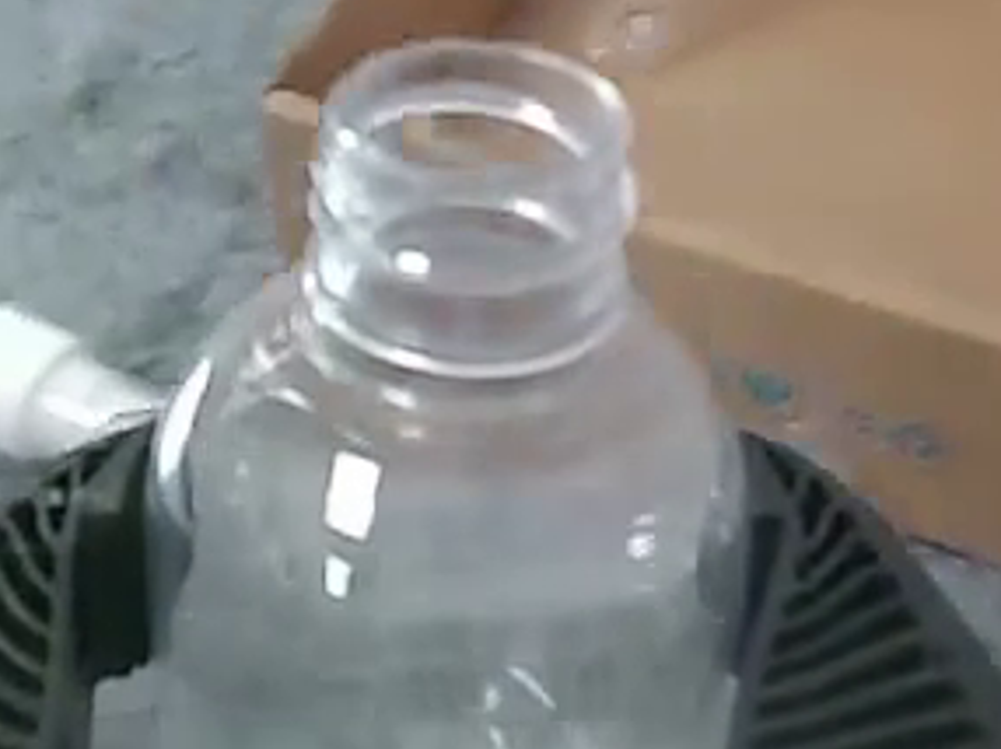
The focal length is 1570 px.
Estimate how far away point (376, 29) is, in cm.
33.9
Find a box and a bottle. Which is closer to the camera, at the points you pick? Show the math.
Box: pixel (978, 117), depth ≈ 36.8 cm
Bottle: pixel (449, 526), depth ≈ 11.7 cm
Compare the depths: 11.7 < 36.8
Closer: bottle
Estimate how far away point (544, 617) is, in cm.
11.6
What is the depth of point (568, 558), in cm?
11.6
